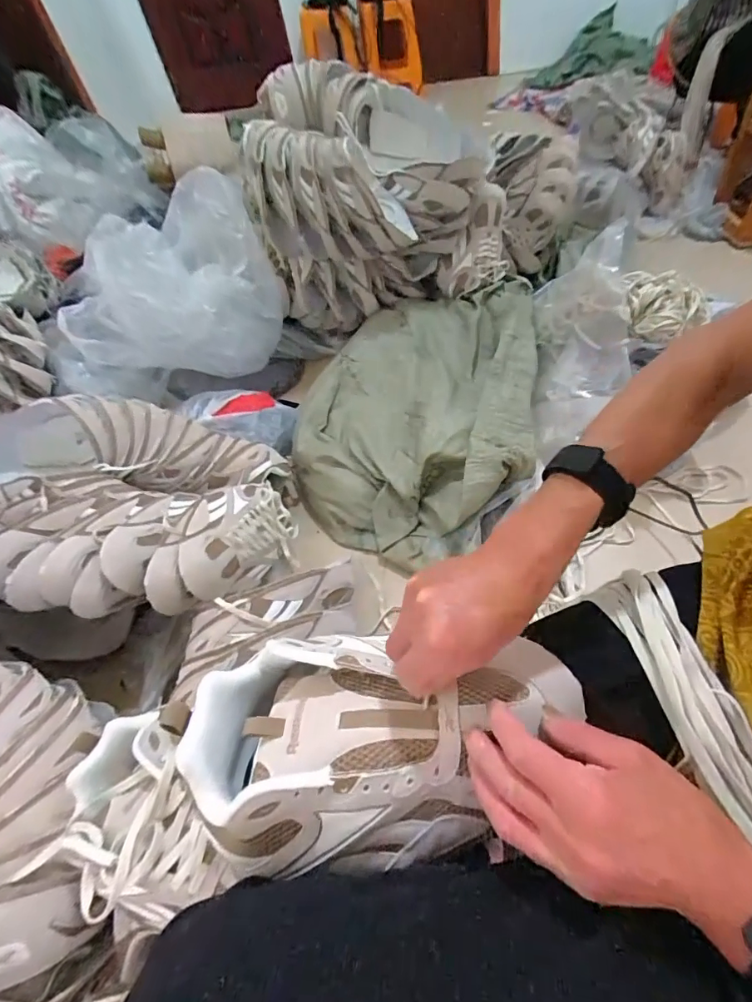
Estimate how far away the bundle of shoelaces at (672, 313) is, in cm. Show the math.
Edges: (627, 308), (710, 308)
True size ≈ 15.8 cm
Apparent size = 710 - 627 = 83 px
Focal length ≈ 460 px
Distance = focal length × true size / apparent size = 460 × 15.8 / 83 = 87.6 cm
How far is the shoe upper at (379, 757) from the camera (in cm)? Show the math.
Edges: (182, 737), (580, 716)
True size ≈ 24.8 cm
Apparent size = √((580 - 182)² + (737 - 716)²) = 399 px
Distance = focal length × true size / apparent size = 460 × 24.8 / 399 = 28.6 cm
